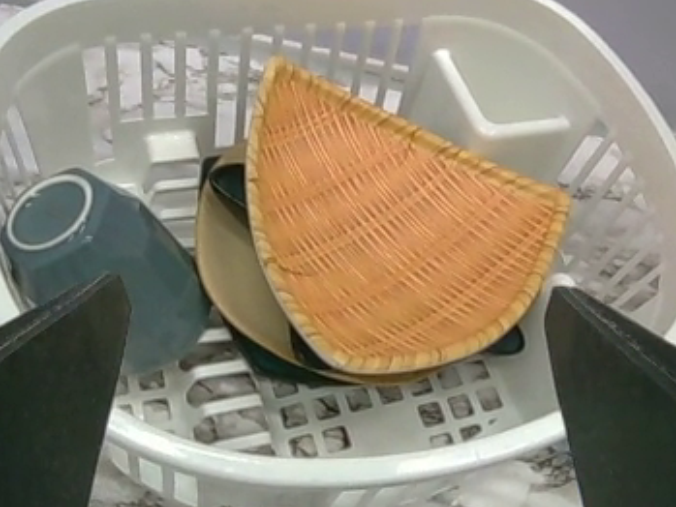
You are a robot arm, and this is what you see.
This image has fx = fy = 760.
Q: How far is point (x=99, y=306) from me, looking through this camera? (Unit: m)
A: Its depth is about 0.140 m.
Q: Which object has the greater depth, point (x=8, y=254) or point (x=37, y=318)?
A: Point (x=8, y=254) is the farther one.
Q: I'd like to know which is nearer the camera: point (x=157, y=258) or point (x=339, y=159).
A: Point (x=157, y=258) is closer to the camera.
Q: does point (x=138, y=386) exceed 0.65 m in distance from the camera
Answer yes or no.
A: No.
